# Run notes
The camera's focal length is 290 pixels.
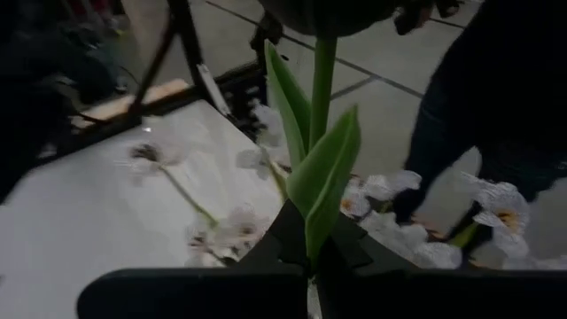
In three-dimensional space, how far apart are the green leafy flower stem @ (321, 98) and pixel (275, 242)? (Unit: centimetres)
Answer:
4.1 cm
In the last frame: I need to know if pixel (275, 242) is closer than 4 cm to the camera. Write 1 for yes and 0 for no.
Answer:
0
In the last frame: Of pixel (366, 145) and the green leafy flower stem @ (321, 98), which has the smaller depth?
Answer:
the green leafy flower stem @ (321, 98)
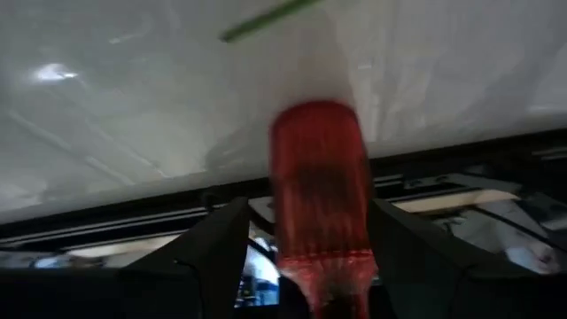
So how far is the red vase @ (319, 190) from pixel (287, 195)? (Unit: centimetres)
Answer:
1.8 cm
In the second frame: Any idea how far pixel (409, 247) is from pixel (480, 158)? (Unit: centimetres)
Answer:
18.8 cm
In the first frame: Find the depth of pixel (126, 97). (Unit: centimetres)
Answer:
84.6 cm
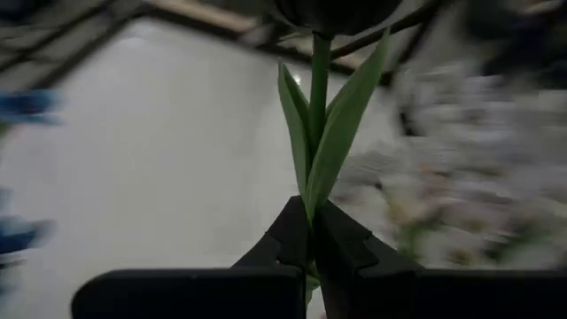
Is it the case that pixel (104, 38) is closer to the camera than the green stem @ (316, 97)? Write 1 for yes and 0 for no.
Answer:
0
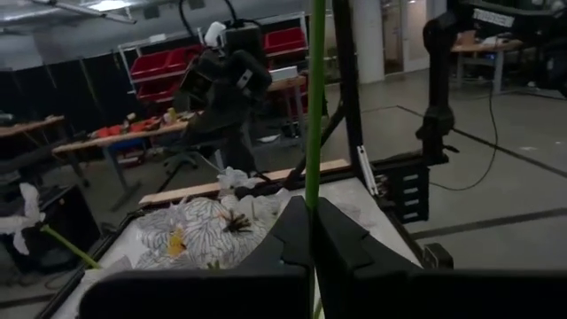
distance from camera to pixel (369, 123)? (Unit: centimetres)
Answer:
416.9 cm
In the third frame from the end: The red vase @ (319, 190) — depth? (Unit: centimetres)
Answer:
14.7 cm
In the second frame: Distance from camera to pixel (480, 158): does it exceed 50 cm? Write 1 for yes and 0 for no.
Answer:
0
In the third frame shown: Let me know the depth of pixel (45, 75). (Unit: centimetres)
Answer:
50.0 cm
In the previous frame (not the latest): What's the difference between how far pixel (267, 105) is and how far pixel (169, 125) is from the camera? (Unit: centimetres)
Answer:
11.8 cm
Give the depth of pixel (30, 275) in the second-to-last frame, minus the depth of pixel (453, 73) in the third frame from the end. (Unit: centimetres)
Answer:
16.5 cm
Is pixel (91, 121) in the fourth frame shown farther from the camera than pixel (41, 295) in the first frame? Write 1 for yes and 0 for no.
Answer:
1
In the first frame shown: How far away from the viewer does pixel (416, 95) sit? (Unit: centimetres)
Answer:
231.8 cm
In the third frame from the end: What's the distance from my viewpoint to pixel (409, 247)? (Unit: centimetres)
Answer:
7.7 cm
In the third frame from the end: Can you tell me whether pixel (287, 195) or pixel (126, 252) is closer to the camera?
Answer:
pixel (287, 195)
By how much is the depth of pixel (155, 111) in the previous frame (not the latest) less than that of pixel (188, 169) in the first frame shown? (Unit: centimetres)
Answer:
10.3 cm
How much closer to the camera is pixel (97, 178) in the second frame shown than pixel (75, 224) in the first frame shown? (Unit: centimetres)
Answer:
31.7 cm
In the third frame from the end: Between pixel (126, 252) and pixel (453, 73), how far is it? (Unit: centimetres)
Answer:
40.6 cm
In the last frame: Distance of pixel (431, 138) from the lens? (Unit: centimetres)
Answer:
86.9 cm
